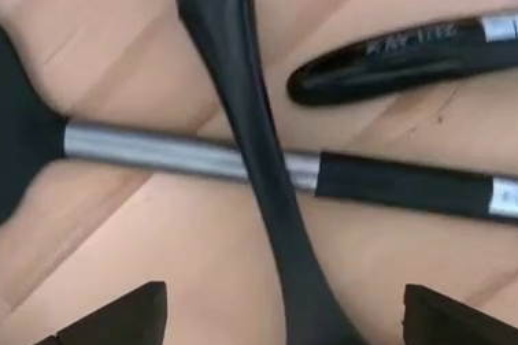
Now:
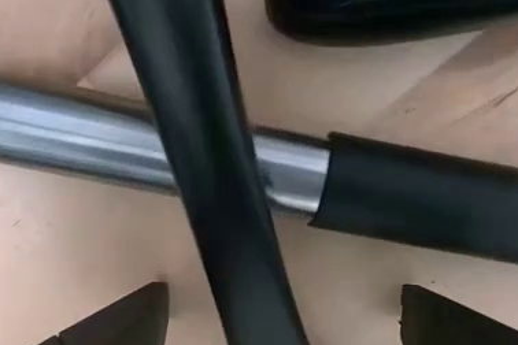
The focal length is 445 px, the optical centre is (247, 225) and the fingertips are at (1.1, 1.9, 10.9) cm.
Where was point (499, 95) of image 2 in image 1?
[412, 127]
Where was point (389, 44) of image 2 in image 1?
[350, 105]
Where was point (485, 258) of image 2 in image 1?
[408, 210]
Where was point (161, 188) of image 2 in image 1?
[237, 180]
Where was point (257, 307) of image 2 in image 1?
[292, 247]
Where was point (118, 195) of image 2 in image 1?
[215, 186]
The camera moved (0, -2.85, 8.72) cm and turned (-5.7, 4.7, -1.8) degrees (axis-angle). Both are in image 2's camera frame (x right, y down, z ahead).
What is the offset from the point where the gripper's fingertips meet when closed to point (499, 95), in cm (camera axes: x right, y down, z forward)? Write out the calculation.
Match in image 1: (412, 127)
Lens distortion: small
Without the rotation = (412, 127) rotated by (5.7, -4.7, 1.8) degrees = (379, 87)
Parallax in x = 379 - 499 = -120 px
Pixels from centre = 379 - 247 = 132 px
Depth = (focal length * move right - pixels from centre * move ahead) / parallax = (445 * 0 - 132 * 8.72) / (-120) = (0 - 1151.04) / (-120) = -1151.04 / (-120) = 9.6 cm
Right of the camera = (x - centre x) * depth / focal length = (499 - 247) * 9.6 / 445 = 5.4 cm
Down from the camera = (y - centre y) * depth / focal length = (95 - 225) * 9.6 / 445 = -2.8 cm
From the fingertips = (right, down, depth) - fingertips = (5.4, -2.8, 9.6) - (1.1, 1.9, 10.9) = (4.3, -4.7, -1.3) cm
Between the fingers? no
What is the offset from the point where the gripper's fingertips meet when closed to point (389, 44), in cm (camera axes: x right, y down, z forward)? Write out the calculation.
Match in image 1: (350, 105)
Lens distortion: small
Without the rotation = (350, 105) rotated by (5.7, -4.7, 1.8) degrees = (319, 61)
Parallax in x = 319 - 389 = -70 px
Pixels from centre = 319 - 247 = 72 px
Depth = (focal length * move right - pixels from centre * move ahead) / parallax = (445 * 0 - 72 * 8.72) / (-70) = (0 - 627.84) / (-70) = -627.84 / (-70) = 9.0 cm
Right of the camera = (x - centre x) * depth / focal length = (389 - 247) * 9.0 / 445 = 2.9 cm
Down from the camera = (y - centre y) * depth / focal length = (44 - 225) * 9.0 / 445 = -3.7 cm
From the fingertips = (right, down, depth) - fingertips = (2.9, -3.7, 9.0) - (1.1, 1.9, 10.9) = (1.8, -5.6, -1.9) cm
Between the fingers? no
